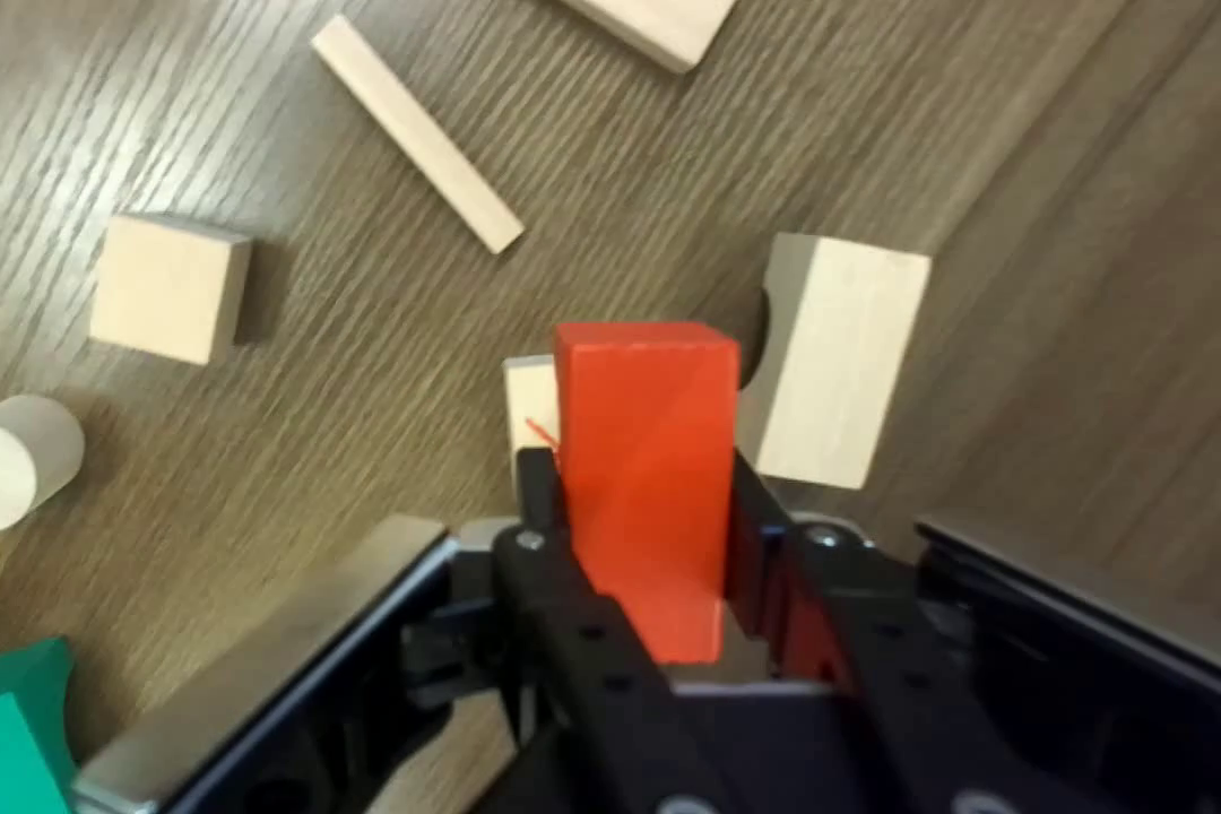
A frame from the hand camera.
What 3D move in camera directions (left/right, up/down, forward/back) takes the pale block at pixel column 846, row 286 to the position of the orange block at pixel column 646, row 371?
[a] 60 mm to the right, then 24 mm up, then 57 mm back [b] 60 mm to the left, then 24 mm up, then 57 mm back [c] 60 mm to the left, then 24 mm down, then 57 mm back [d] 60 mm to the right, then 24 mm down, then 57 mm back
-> c
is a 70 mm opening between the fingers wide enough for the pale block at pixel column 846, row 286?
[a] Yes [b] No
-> a
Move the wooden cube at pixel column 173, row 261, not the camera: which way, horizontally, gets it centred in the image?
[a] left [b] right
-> b
